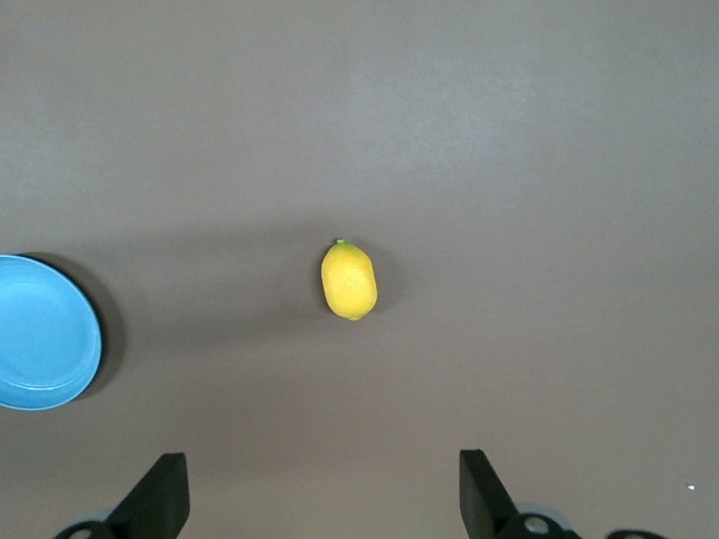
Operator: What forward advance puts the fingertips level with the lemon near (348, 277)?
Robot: Around 34.3 centimetres.
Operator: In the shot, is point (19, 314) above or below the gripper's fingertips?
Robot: Above.
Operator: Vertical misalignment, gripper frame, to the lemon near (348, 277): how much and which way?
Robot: 3.2 centimetres up.
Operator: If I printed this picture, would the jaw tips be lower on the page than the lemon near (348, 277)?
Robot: Yes.
